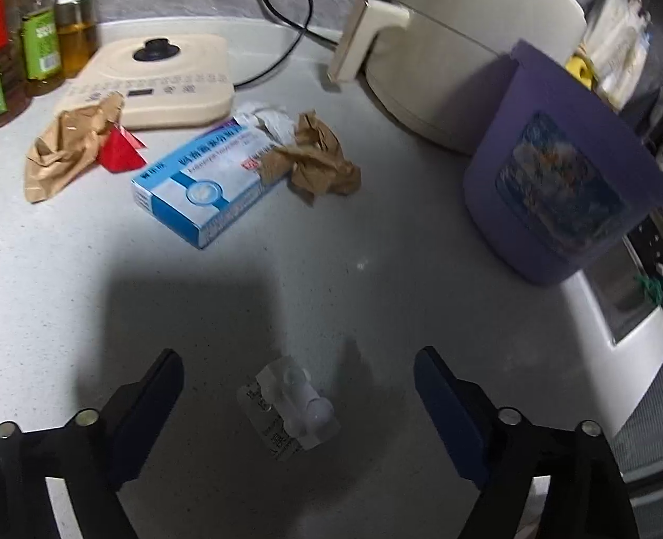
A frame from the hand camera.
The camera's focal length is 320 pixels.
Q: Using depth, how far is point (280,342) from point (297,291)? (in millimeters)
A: The distance is about 34 millimeters.
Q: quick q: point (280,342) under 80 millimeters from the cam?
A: No.
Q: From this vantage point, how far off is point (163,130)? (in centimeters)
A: Maybe 23 centimeters.
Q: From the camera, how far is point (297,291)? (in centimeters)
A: Roughly 19 centimeters from the viewpoint.
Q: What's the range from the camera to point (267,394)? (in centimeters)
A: Point (267,394) sits about 14 centimeters away.
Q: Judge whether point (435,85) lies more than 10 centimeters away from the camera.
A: Yes.
